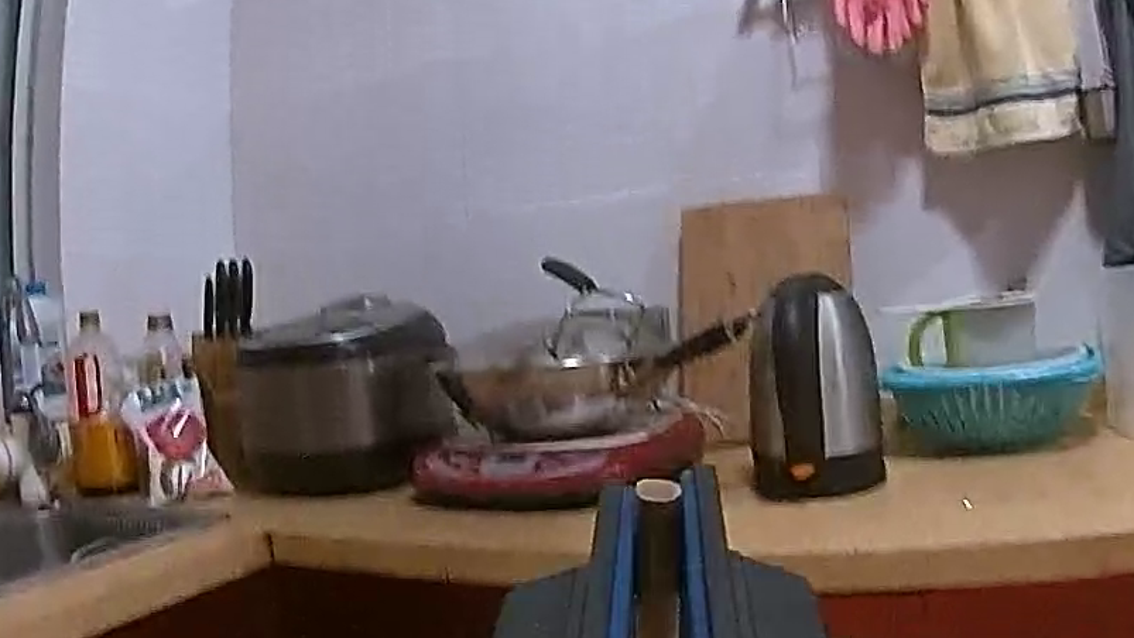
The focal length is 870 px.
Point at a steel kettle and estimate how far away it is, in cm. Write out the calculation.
Location: (816, 417)
Endpoints: (750, 389), (876, 380)
Apparent size = √((876 - 750)² + (389 - 380)²) = 126 px
Actual size ≈ 13.6 cm
Depth = focal length × actual size / apparent size = 870 × 13.6 / 126 = 93.9 cm
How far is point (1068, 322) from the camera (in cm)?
116.2
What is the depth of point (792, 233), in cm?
125.8
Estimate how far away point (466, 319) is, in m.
1.455
